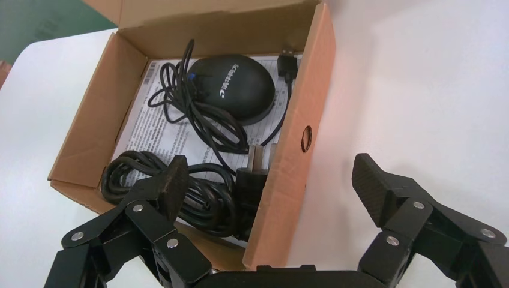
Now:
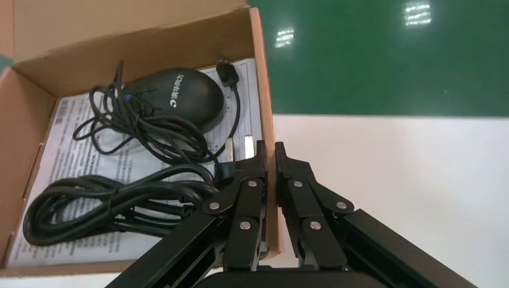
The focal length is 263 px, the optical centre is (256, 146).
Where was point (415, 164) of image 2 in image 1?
out of view
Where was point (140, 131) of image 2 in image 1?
moved
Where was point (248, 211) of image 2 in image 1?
on the gripper
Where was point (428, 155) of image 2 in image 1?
out of view
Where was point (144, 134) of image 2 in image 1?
moved
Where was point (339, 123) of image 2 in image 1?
out of view
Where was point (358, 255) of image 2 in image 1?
on the gripper
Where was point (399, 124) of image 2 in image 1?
out of view
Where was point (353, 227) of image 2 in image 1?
on the gripper
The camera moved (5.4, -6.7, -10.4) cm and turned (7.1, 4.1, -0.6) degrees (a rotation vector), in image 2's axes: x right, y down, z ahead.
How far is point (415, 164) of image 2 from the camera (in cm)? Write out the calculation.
Match in image 1: out of view, so can't triangulate
Estimated depth ≈ 25.1 cm
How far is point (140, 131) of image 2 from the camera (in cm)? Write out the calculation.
Match in image 1: it moved, so can't triangulate
Estimated depth ≈ 20.9 cm
